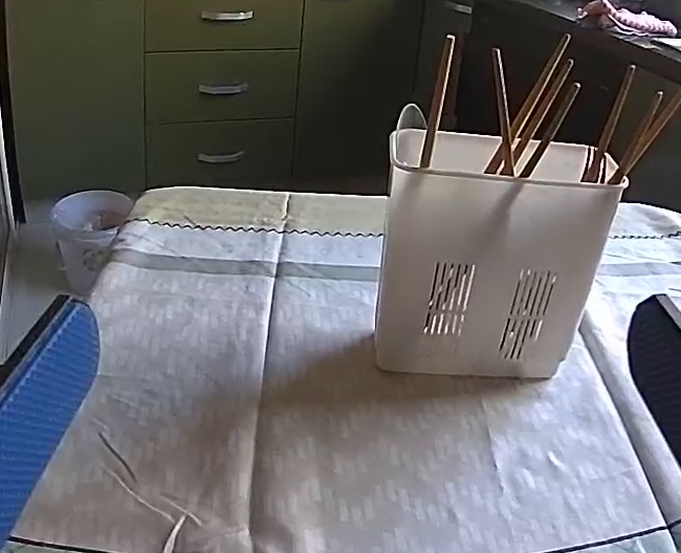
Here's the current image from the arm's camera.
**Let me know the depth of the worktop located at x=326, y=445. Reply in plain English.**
The z-distance from the camera to the worktop located at x=326, y=445 is 39.1 centimetres.

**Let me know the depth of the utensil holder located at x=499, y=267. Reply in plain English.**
The z-distance from the camera to the utensil holder located at x=499, y=267 is 39.4 centimetres.

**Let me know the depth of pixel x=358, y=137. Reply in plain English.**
The z-distance from the camera to pixel x=358, y=137 is 211.1 centimetres.

